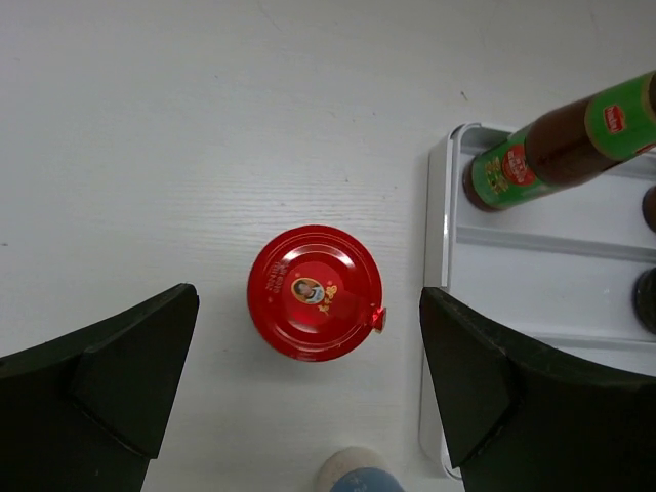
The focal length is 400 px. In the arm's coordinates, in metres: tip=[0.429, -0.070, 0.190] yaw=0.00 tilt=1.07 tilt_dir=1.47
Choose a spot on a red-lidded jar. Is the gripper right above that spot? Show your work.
Red-lidded jar: at (315, 286)
Where the gripper would land: (294, 301)
Error right in the picture ≈ 0.010 m
Error up in the picture ≈ 0.007 m
Picture right, in the arm's axes = (cos(yaw), sin(yaw)) = (cos(0.00), sin(0.00)) = (1.000, 0.000)
Picture up, in the arm's axes = (-sin(yaw), cos(yaw)) = (0.000, 1.000)
Move = error right × picture right + error up × picture up = 0.010 × (1.000, 0.000) + 0.007 × (0.000, 1.000) = (0.010, 0.007) m
Target = tip + move = (0.429, -0.070) + (0.010, 0.007) = (0.439, -0.063) m
Length of the move = √(0.010² + 0.007²) = 0.012 m
Lined up (within 0.02 m)? 0.012 < 0.02, so yes
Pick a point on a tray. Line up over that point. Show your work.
Tray: at (549, 267)
Where the gripper would land: (294, 301)
Error right in the picture ≈ 0.239 m
Error up in the picture ≈ 0.038 m
Picture right, in the arm's axes = (cos(yaw), sin(yaw)) = (cos(0.00), sin(0.00)) = (1.000, 0.000)
Picture up, in the arm's axes = (-sin(yaw), cos(yaw)) = (0.000, 1.000)
Move = error right × picture right + error up × picture up = 0.239 × (1.000, 0.000) + 0.038 × (0.000, 1.000) = (0.239, 0.038) m
Target = tip + move = (0.429, -0.070) + (0.239, 0.038) = (0.668, -0.032) m
Length of the move = √(0.239² + 0.038²) = 0.242 m
Lined up to begin with (within 0.02 m)? 0.242 ≥ 0.02, so no
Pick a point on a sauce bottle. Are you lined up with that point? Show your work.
Sauce bottle: at (598, 132)
Where the gripper would land: (294, 301)
Error right in the picture ≈ 0.165 m
Error up in the picture ≈ 0.093 m
Picture right, in the arm's axes = (cos(yaw), sin(yaw)) = (cos(0.00), sin(0.00)) = (1.000, 0.000)
Picture up, in the arm's axes = (-sin(yaw), cos(yaw)) = (0.000, 1.000)
Move = error right × picture right + error up × picture up = 0.165 × (1.000, 0.000) + 0.093 × (0.000, 1.000) = (0.165, 0.093) m
Target = tip + move = (0.429, -0.070) + (0.165, 0.093) = (0.594, 0.023) m
Length of the move = √(0.165² + 0.093²) = 0.189 m
Lined up (within 0.02 m)? 0.189 ≥ 0.02, so no
